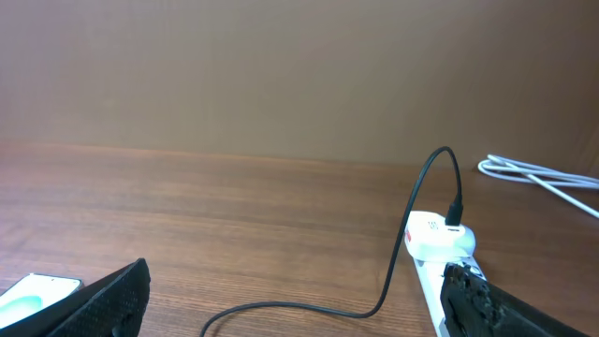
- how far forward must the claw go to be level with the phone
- 0.154 m
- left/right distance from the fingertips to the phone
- Left by 0.263 m
